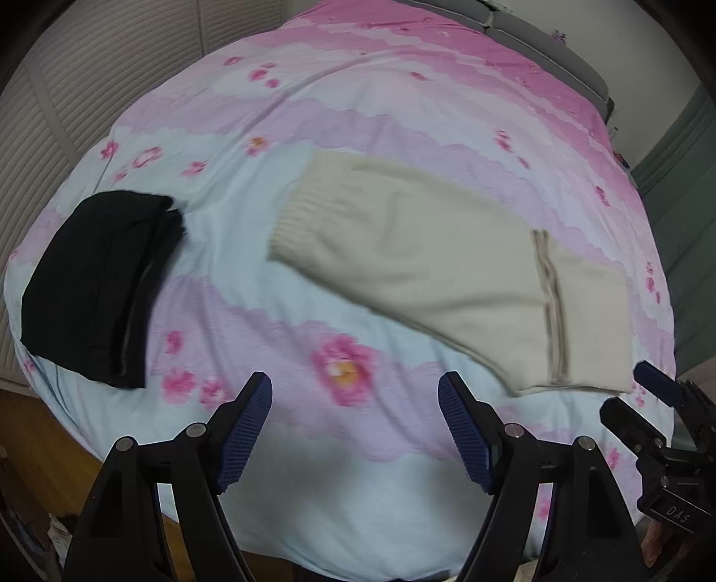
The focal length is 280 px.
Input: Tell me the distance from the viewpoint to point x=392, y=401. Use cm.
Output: It's about 27.8 cm away.
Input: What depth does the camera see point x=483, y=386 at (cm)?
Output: Somewhere near 29.2 cm.
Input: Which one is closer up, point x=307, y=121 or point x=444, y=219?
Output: point x=444, y=219
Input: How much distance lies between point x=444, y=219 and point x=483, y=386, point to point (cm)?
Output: Around 20.8 cm, point to point.
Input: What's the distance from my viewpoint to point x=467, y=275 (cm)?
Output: It's 30.1 cm away.
